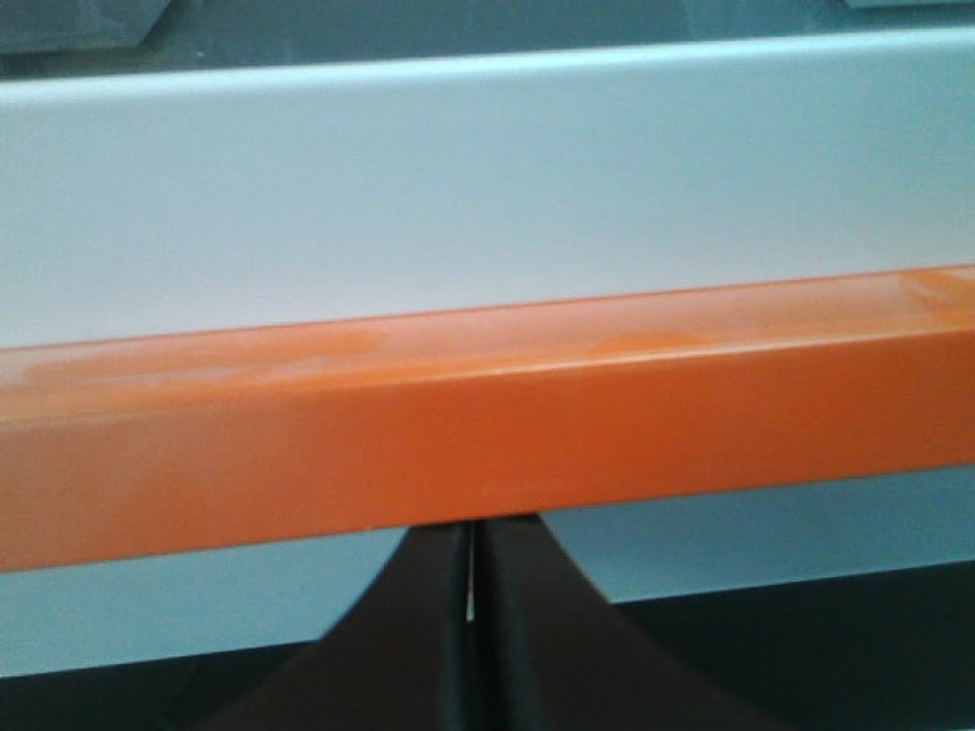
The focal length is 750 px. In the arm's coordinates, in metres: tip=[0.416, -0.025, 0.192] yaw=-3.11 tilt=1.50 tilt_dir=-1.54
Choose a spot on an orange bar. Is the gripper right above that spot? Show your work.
Orange bar: pixel (489, 427)
Spot straight below the gripper: (471, 518)
Offset right in the image: about 0.004 m
Offset up in the image: about -0.012 m (measured in the arm's xy plane; from this camera angle, the point appears above the landing spot)
Image right, in the arm's axes = (cos(yaw), sin(yaw)) = (cos(-3.11), sin(-3.11)) = (-1.000, -0.032)
Image up, in the arm's axes = (-sin(yaw), cos(yaw)) = (0.032, -1.000)
Move = offset right * image right + offset up * image up = 0.004 * (-1.000, -0.032) + (-0.012) * (0.032, -1.000) = (-0.004, 0.012) m
New position = tip + move = (0.416, -0.025) + (-0.004, 0.012) = (0.412, -0.013) m
Length of the move = sqrt((-0.004)^2 + 0.012^2) = 0.013 m
Lined up (within 0.02 m)? 0.013 < 0.02, so yes
